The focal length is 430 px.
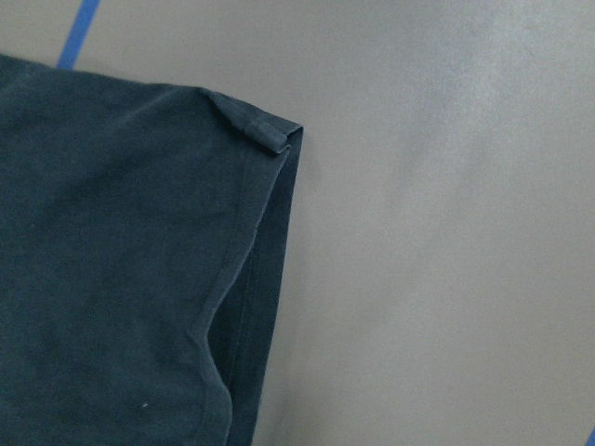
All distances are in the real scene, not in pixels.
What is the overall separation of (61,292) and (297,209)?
16.0 centimetres

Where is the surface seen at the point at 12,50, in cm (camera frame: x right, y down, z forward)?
(-19.0, -11.3, 28.3)

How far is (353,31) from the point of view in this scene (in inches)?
10.65

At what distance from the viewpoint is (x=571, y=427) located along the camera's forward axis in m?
0.278

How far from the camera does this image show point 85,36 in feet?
0.920

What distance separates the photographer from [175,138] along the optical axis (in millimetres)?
273

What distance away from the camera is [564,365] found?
27.6cm

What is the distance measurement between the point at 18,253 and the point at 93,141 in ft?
0.286

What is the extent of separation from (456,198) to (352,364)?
12.7cm

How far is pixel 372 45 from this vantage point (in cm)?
27.0

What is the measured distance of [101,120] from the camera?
0.273 metres

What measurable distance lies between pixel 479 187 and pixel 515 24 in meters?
0.102

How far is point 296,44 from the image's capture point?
0.895 feet

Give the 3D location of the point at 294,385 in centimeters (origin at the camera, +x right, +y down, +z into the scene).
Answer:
(-0.3, 10.8, 28.5)

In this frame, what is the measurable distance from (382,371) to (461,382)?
0.052 meters

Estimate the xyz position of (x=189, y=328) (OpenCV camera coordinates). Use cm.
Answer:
(-6.9, 6.7, 26.9)

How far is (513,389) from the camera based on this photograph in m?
0.278

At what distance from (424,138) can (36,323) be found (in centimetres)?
27.5
